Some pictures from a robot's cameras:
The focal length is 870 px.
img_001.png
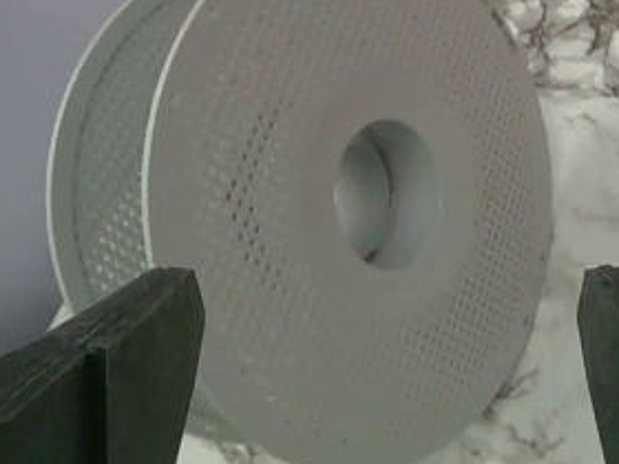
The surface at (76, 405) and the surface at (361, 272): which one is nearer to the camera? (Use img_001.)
Looks like the surface at (76, 405).
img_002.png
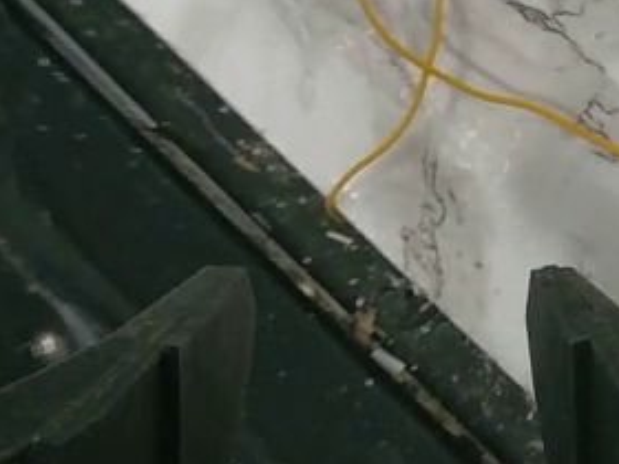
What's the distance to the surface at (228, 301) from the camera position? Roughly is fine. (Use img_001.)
Estimated at 11 inches.
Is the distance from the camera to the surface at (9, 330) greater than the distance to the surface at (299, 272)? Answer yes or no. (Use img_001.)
yes
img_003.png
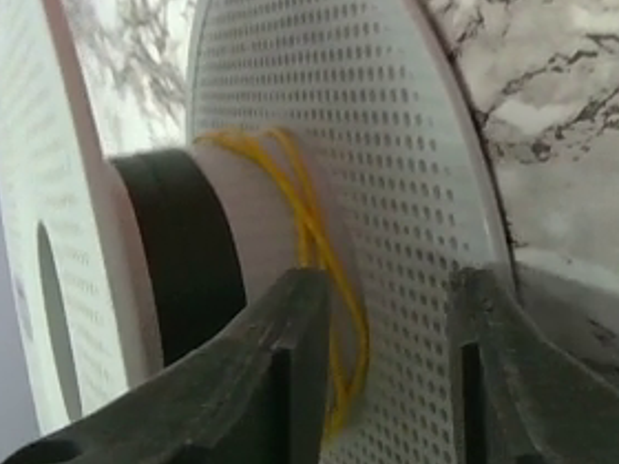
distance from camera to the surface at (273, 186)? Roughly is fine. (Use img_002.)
10 inches from the camera.
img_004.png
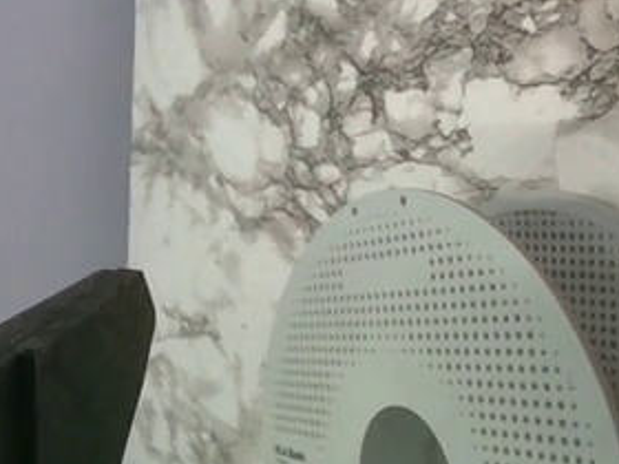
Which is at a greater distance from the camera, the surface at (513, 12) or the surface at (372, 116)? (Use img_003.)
I think the surface at (372, 116).
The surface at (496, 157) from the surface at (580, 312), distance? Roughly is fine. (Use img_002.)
About 5 inches apart.
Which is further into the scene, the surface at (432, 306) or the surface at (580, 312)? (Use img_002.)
My answer is the surface at (432, 306).
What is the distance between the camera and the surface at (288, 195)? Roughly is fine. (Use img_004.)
About 19 inches from the camera.
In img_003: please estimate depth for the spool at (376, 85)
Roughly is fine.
7 inches.
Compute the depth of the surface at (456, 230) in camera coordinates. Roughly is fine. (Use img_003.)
6 inches or so.
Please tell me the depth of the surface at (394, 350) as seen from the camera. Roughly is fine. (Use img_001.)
12 inches or so.
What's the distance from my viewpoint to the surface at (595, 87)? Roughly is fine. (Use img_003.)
Estimated at 5 inches.
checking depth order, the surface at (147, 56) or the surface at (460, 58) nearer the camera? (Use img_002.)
I'd say the surface at (460, 58).
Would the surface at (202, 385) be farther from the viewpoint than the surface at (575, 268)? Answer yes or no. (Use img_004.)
yes
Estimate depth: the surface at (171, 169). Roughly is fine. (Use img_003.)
Around 8 inches.
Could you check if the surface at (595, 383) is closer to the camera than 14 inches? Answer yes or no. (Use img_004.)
yes
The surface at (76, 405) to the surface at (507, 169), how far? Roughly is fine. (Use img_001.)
They're about 11 inches apart.
